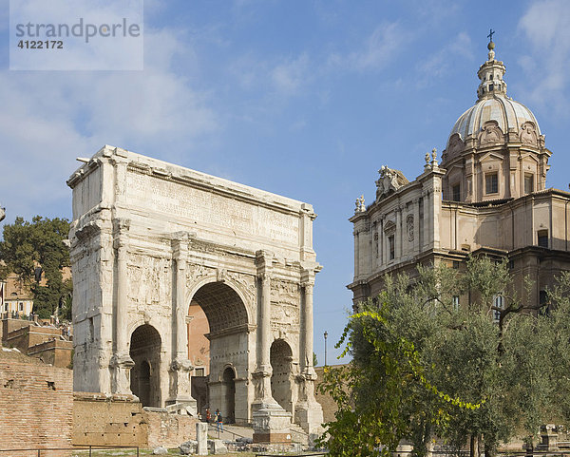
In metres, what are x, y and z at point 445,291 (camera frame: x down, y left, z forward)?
(2.11, -5.40, 27.22)

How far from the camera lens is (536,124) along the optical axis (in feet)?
192

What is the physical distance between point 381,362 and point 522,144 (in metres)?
44.1

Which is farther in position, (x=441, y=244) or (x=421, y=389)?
(x=441, y=244)

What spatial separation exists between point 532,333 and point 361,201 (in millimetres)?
36540

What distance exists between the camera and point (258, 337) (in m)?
41.4

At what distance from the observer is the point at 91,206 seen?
3747cm

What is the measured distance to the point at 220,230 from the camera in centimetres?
4100

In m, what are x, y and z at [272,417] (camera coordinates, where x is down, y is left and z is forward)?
(7.97, 0.54, 34.06)

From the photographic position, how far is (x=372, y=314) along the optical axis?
14.3 metres

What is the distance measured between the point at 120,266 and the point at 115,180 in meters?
4.11

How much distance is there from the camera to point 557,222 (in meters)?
49.8

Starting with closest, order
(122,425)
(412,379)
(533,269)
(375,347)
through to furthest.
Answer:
(375,347) < (412,379) < (122,425) < (533,269)

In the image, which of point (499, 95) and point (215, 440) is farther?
point (499, 95)

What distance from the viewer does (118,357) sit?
34312 millimetres

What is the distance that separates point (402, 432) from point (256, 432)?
20.0 meters

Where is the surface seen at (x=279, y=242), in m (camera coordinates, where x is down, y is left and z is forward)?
(0.77, 0.28, 43.88)

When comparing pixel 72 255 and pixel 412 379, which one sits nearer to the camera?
pixel 412 379

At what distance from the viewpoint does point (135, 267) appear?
120 ft

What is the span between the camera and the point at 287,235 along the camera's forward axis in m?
44.5

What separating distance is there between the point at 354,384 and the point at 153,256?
2316cm

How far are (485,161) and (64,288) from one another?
4068 cm

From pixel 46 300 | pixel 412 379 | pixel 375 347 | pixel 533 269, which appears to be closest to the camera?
pixel 375 347
